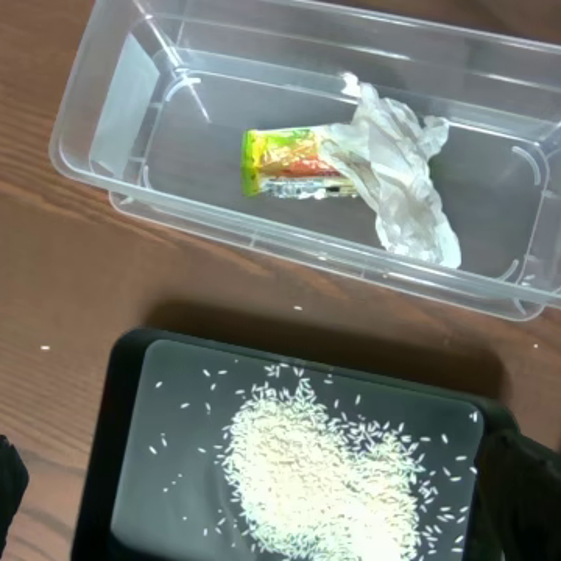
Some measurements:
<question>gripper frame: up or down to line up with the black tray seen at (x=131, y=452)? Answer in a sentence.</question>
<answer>Move the gripper down.</answer>
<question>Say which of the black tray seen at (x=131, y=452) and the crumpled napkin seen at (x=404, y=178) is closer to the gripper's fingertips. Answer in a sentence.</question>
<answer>Go with the crumpled napkin.</answer>
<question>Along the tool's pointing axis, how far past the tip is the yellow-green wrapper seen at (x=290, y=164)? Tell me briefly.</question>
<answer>Still 11.2 inches.</answer>
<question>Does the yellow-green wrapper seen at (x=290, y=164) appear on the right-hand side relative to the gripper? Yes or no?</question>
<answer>Yes</answer>
